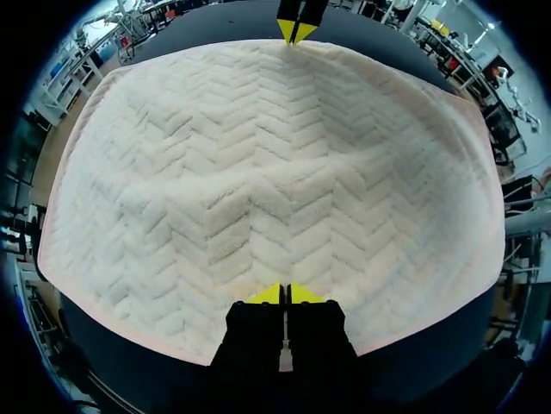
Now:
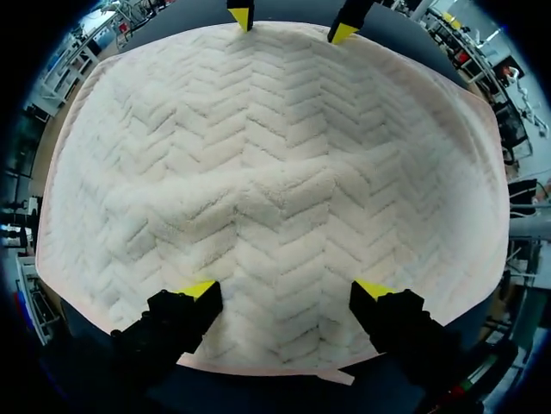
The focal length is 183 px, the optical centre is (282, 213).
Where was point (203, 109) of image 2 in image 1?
[217, 118]
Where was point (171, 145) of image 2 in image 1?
[188, 148]
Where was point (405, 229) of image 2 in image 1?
[402, 220]
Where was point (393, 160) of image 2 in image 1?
[386, 160]
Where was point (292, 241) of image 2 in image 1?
[301, 230]
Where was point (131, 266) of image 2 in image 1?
[144, 260]
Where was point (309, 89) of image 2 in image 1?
[309, 101]
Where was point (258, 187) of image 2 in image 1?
[270, 180]
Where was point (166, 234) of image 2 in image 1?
[182, 226]
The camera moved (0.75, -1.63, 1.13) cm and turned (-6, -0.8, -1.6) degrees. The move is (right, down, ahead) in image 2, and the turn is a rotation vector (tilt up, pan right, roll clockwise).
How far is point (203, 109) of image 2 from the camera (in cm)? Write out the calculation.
Match in image 1: (217, 118)
Lens distortion: too large to triangulate
Estimated depth ≈ 10.3 cm
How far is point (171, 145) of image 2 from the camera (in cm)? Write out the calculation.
Match in image 1: (188, 148)
Lens distortion: too large to triangulate
Estimated depth ≈ 10.0 cm
